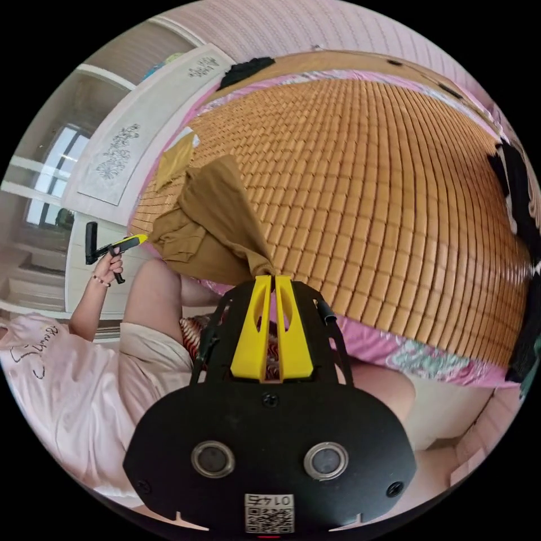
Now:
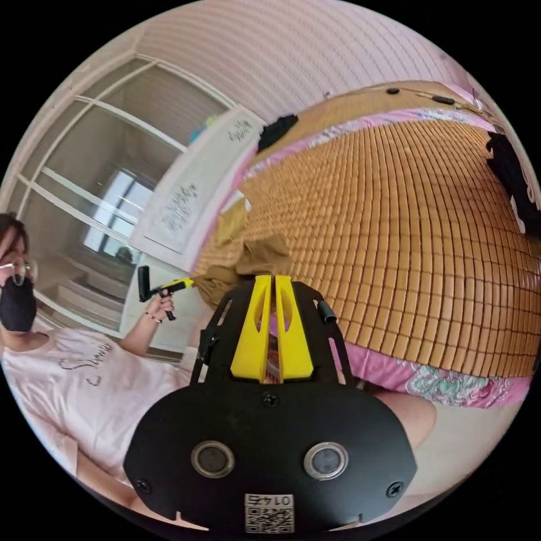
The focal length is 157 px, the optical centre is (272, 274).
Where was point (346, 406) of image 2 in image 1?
on the gripper
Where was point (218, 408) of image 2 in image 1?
on the gripper
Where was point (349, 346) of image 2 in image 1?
hidden
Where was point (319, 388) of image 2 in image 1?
on the gripper
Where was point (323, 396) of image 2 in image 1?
on the gripper
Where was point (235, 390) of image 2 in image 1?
on the gripper
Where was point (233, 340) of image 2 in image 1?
on the gripper
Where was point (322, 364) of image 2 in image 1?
on the gripper
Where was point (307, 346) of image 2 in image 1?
on the gripper
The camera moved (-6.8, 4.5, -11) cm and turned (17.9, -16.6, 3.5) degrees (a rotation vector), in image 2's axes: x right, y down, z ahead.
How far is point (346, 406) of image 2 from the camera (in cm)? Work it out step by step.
In image 1: it moves with the camera, so can't triangulate
Estimated depth ≈ 3.8 cm
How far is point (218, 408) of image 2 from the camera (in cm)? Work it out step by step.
In image 1: it moves with the camera, so can't triangulate
Estimated depth ≈ 3.9 cm
